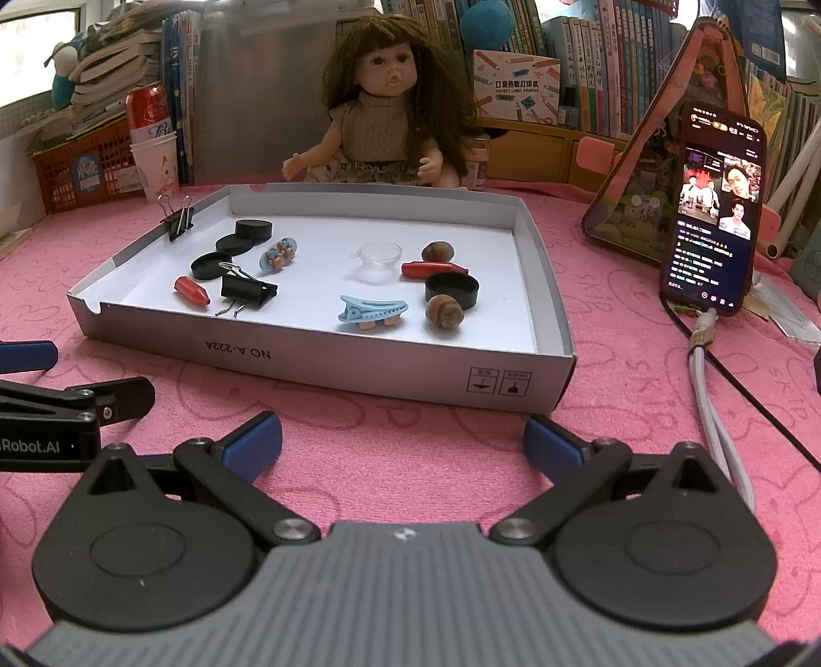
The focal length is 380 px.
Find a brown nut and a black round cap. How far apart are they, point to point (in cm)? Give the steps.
Brown nut: at (443, 311), depth ≈ 20.9 cm
Black round cap: at (460, 286), depth ≈ 23.6 cm
Gap across the image ≈ 2.2 cm
Depth gap = 23.6 − 20.9 = 2.7 cm
Straight-line distance = √(gap across the image² + depth gap²) = √(2.2² + 2.7²) = 3.5 cm
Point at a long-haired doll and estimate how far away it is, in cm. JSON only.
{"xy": [400, 102], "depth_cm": 37.9}
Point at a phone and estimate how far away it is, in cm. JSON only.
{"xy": [717, 255], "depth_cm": 22.4}
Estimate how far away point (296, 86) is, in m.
0.443
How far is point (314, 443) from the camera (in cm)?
15.4
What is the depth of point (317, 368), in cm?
16.9
